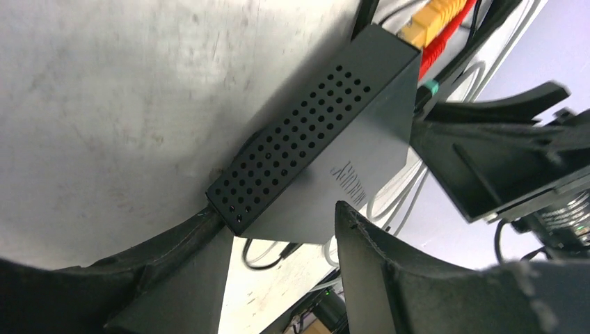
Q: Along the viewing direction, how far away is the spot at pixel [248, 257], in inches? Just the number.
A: 8.7
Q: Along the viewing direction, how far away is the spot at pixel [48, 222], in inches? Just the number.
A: 3.5
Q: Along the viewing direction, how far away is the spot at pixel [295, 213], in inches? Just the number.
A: 5.4
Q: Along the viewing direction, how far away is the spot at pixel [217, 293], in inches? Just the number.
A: 4.6
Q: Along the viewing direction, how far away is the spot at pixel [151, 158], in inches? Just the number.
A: 4.0
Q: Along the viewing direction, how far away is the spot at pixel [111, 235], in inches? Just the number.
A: 4.3
